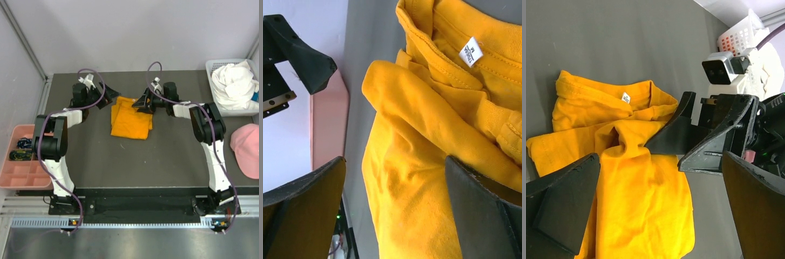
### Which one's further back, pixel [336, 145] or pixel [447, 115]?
pixel [336, 145]

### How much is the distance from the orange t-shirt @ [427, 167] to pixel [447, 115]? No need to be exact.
0.04 meters

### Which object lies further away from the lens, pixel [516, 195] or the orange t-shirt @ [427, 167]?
the orange t-shirt @ [427, 167]

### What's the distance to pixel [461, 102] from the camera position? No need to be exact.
0.13 meters

